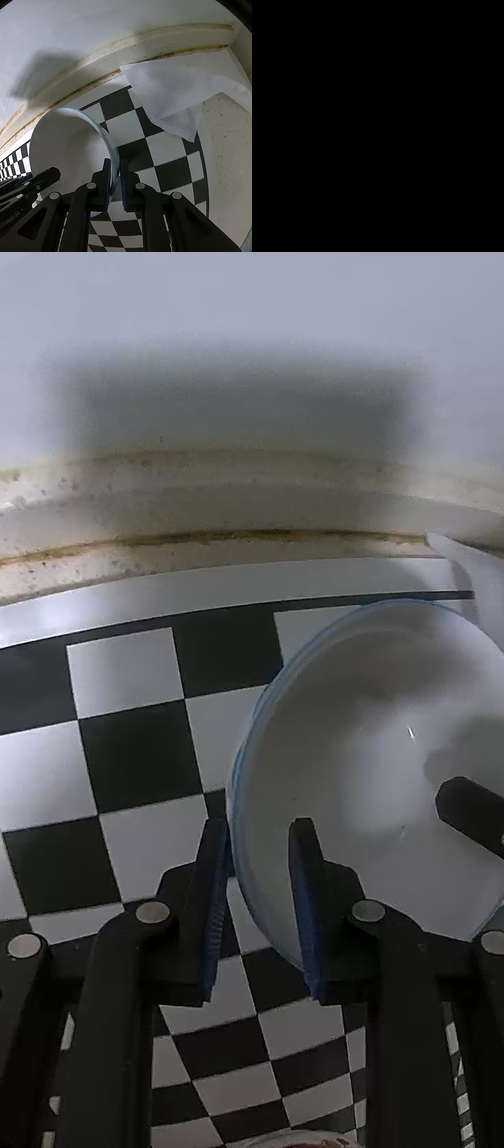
Q1. From this vantage point, how far off is the white paper sheet near column 183, row 96? Use a full sentence.
A1. The distance from the camera to the white paper sheet near column 183, row 96 is 13.3 cm.

Q2. From this vantage point, how far off is the point at column 64, row 176? Use a full sentence.
A2. The distance from the camera to the point at column 64, row 176 is 12.2 cm.

Q3. From this vantage point, how far off is the point at column 100, row 179? Use a full sentence.
A3. The distance from the camera to the point at column 100, row 179 is 7.4 cm.

Q4. From this vantage point, how far off is the point at column 99, row 60? Use a full sentence.
A4. The distance from the camera to the point at column 99, row 60 is 14.4 cm.

Q5. From this vantage point, how far off is the point at column 97, row 140? Use a full sentence.
A5. The distance from the camera to the point at column 97, row 140 is 13.3 cm.

Q6. From this vantage point, how far off is the point at column 169, row 179? Use a full sentence.
A6. The distance from the camera to the point at column 169, row 179 is 13.2 cm.

Q7. So how far away from us is the point at column 138, row 93 in this picture? Use a full sentence.
A7. In camera coordinates, the point at column 138, row 93 has a depth of 14.4 cm.

Q8. Find the depth of the point at column 13, row 108. Use a full sentence.
A8. The point at column 13, row 108 has a depth from the camera of 17.4 cm.

